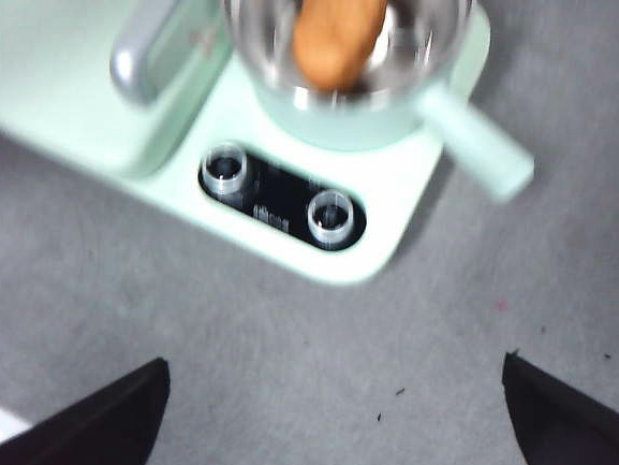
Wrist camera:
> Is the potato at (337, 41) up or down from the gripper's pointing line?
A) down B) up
B
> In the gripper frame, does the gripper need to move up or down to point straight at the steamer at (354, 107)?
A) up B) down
A
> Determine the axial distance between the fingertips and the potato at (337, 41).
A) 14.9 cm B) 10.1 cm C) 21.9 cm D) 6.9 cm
C
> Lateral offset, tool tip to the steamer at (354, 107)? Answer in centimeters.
Right: 1.1 cm
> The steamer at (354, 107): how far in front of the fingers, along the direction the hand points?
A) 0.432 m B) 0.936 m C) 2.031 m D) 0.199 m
D
